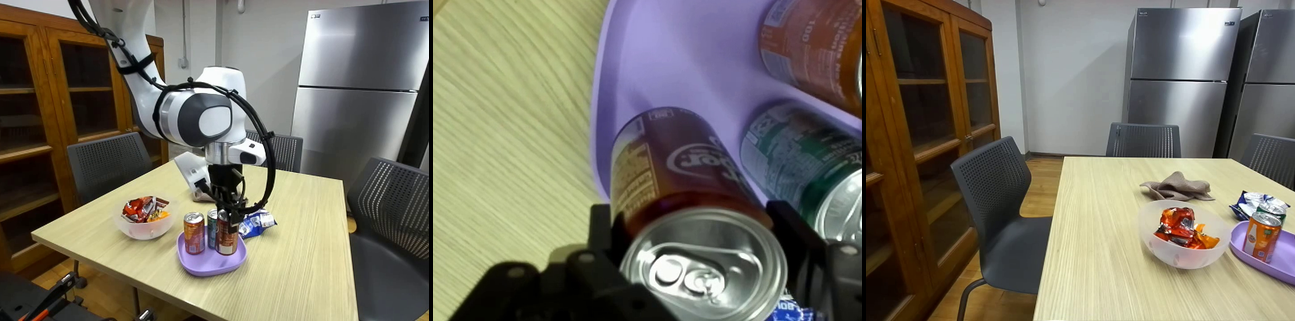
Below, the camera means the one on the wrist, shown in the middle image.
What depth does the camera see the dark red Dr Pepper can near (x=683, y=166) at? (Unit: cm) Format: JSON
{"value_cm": 16.0}
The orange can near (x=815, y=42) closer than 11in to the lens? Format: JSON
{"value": true}
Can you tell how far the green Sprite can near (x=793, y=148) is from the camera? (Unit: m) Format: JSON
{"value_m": 0.228}
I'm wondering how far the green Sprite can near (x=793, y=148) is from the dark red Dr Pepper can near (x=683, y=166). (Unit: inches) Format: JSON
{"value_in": 3.5}
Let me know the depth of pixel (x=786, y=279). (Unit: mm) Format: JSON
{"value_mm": 148}
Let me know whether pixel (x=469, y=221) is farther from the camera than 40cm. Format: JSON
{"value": false}
